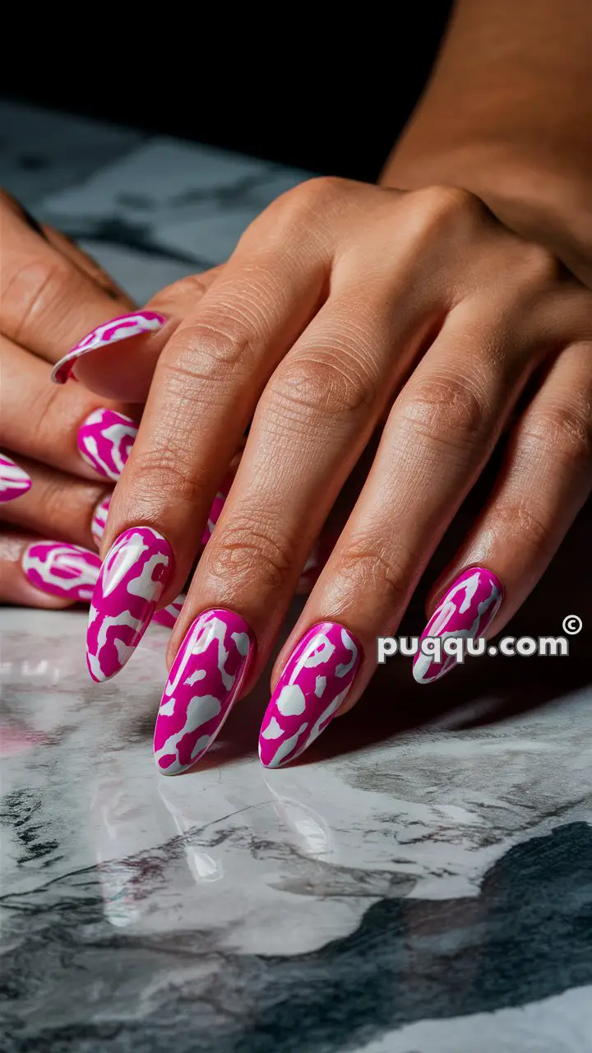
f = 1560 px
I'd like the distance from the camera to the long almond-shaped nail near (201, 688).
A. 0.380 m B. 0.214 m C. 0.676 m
B
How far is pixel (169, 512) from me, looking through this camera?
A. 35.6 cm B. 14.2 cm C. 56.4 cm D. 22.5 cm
D
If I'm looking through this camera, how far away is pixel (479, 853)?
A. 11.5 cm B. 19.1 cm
B
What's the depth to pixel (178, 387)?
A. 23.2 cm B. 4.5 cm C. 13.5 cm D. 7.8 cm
A
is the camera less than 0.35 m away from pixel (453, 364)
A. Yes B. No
A
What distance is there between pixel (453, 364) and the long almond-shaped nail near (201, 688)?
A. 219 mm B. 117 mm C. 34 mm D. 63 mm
D
